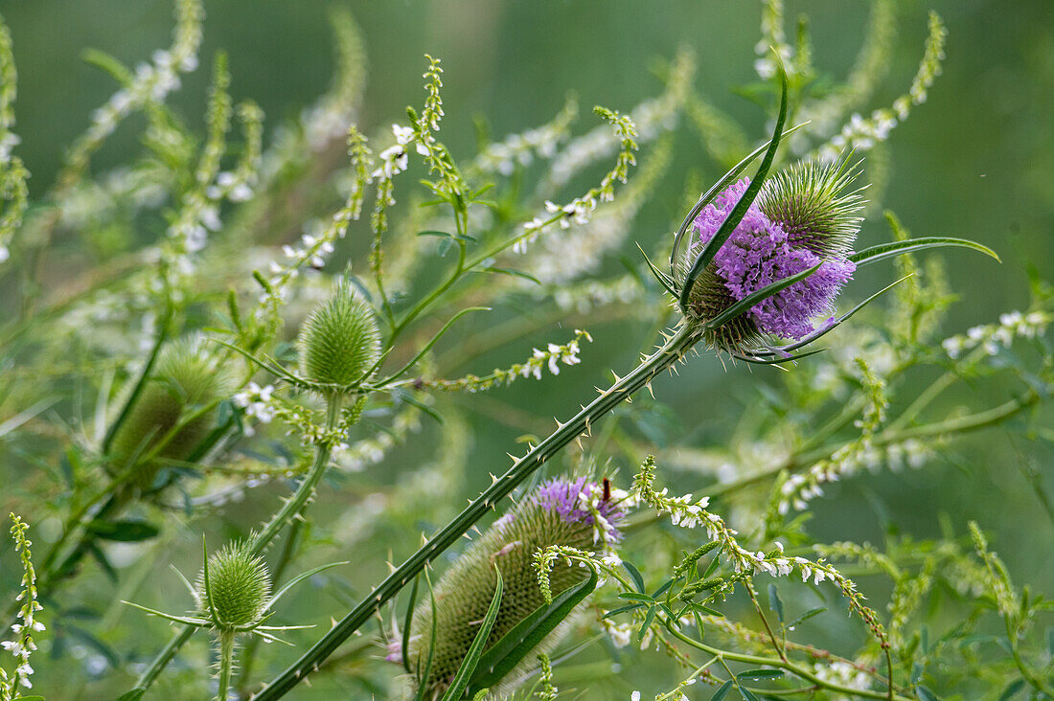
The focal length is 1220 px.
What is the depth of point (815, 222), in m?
0.307
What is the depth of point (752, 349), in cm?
30.4
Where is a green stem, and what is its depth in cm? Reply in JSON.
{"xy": [483, 506], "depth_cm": 29.2}
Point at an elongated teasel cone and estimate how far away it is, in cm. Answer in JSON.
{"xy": [517, 576], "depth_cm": 32.6}
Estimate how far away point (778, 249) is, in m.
0.301
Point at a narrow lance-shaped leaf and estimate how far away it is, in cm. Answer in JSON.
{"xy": [741, 201], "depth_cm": 27.7}
